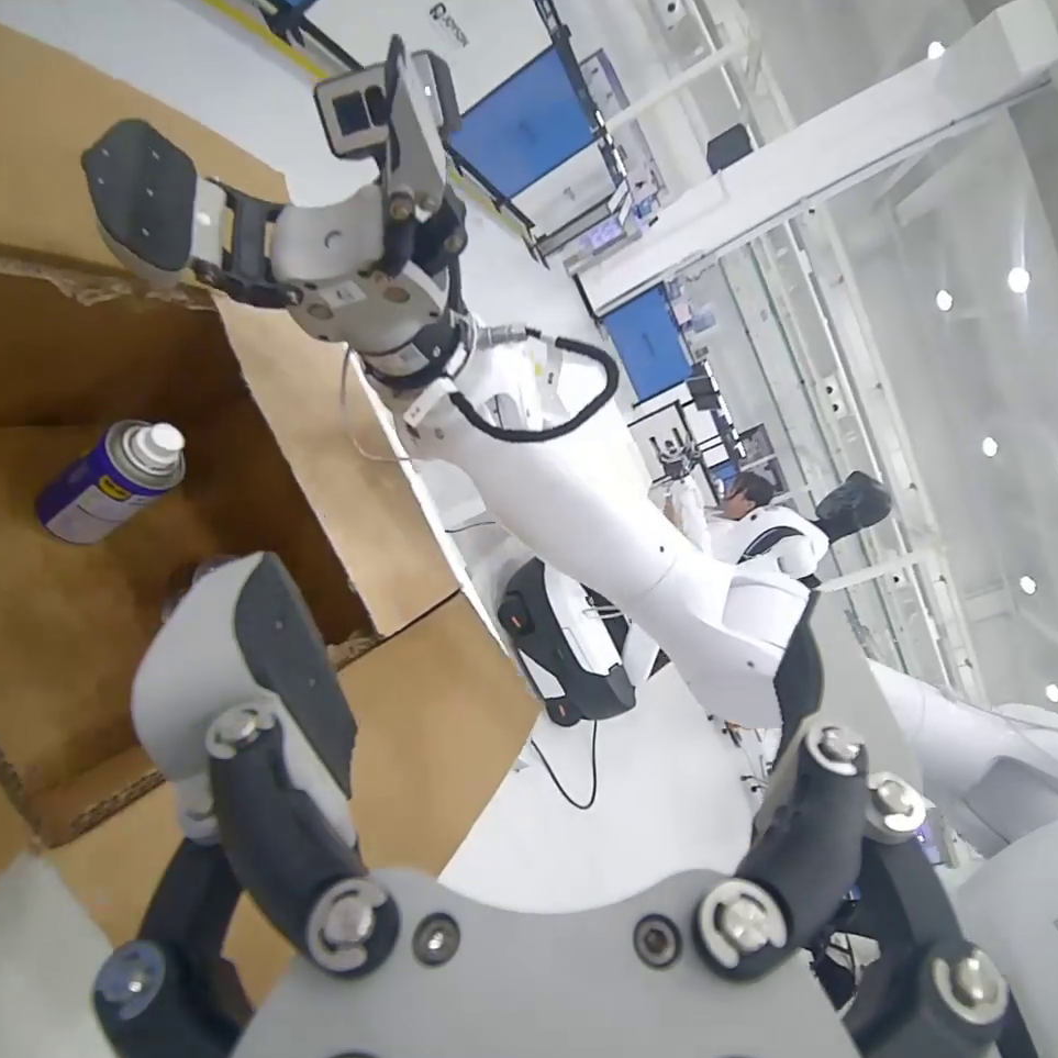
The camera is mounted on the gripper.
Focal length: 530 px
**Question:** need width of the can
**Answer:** Approx. 4 cm

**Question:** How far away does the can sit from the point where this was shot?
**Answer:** Approx. 28 cm

